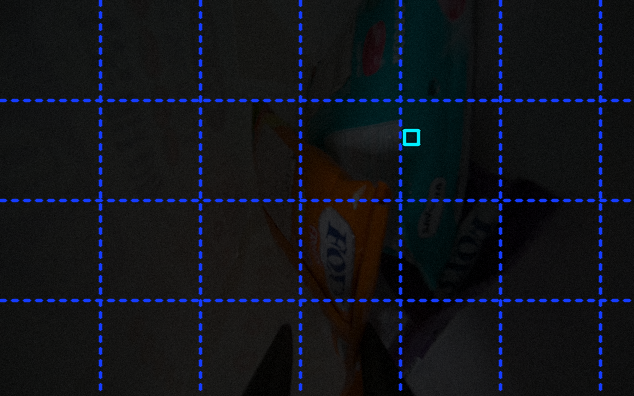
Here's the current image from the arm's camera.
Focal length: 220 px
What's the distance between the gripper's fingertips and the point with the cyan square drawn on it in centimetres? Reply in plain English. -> Right now, the point with the cyan square drawn on it is 8 centimeters from the gripper tips.
